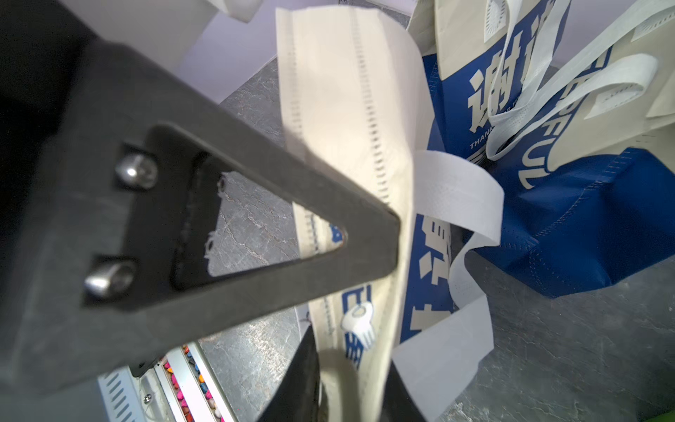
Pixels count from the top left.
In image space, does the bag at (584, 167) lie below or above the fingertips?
Above.
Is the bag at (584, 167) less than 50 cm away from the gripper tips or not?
Yes.
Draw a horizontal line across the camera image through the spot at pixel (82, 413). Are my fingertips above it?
Yes.
